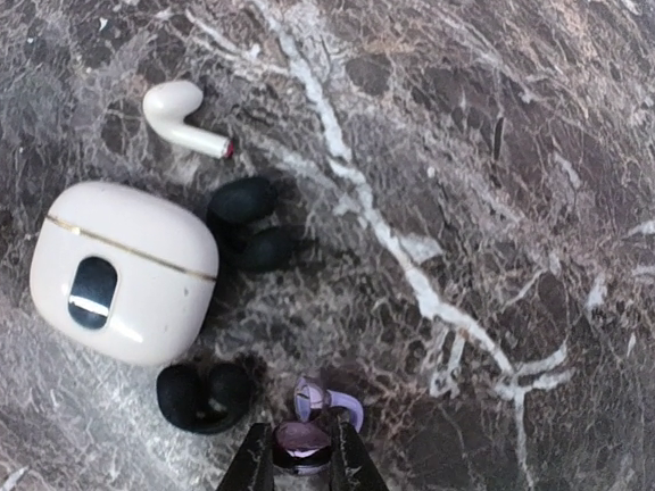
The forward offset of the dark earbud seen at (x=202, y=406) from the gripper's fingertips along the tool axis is 0.7 cm.
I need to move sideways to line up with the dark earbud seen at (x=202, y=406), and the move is 2.7 cm to the left.
